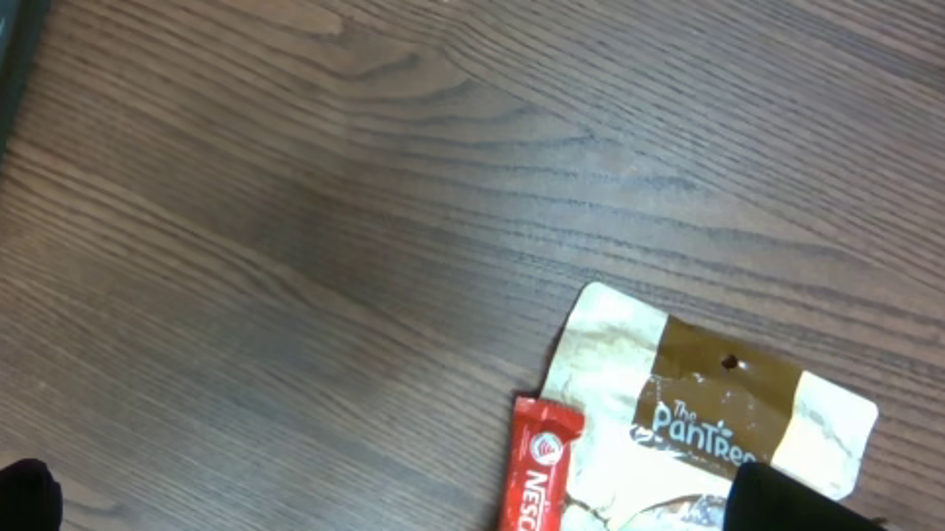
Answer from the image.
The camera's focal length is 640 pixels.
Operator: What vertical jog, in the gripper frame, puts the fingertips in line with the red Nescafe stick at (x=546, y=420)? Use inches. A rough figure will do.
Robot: Go 5 in down.
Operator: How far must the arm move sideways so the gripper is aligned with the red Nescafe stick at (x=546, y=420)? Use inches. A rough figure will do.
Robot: 3 in to the right, roughly.
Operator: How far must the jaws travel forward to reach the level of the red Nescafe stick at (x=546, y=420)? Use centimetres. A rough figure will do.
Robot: The red Nescafe stick at (x=546, y=420): 17 cm.
